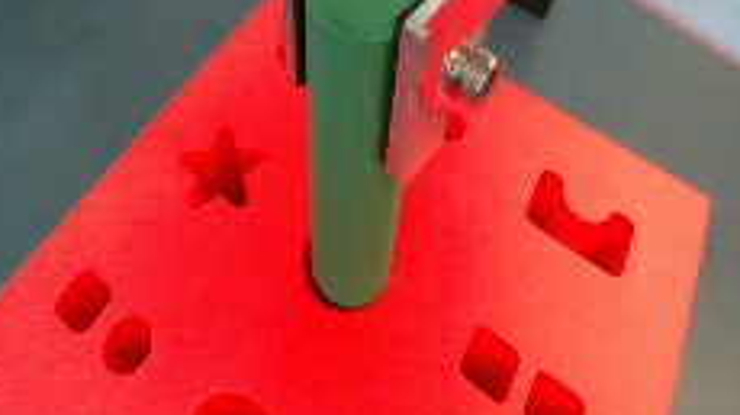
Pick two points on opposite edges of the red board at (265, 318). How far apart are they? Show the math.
Physical span ≈ 24.9 cm
Edges: (23, 269), (670, 400)
Span in pixels = √((670 − 23)² + (400 − 269)²) = 660 px
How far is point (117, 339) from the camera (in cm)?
19.4
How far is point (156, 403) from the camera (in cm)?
17.8
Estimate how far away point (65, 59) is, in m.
0.327
